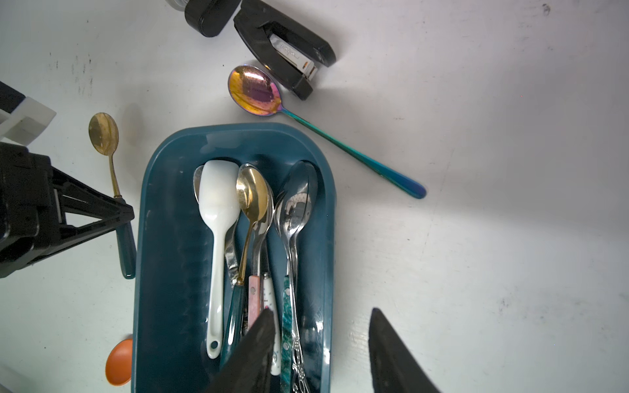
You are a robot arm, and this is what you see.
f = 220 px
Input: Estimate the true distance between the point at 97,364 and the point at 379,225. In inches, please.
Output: Roughly 15.2 in in a straight line.
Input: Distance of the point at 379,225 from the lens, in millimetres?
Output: I'd say 191 mm.
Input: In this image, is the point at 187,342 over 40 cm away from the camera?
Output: No.
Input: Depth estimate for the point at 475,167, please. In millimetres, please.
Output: Maybe 173 mm.
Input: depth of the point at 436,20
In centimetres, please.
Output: Around 18.5 cm.
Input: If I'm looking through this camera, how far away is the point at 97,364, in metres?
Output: Its depth is about 0.280 m.
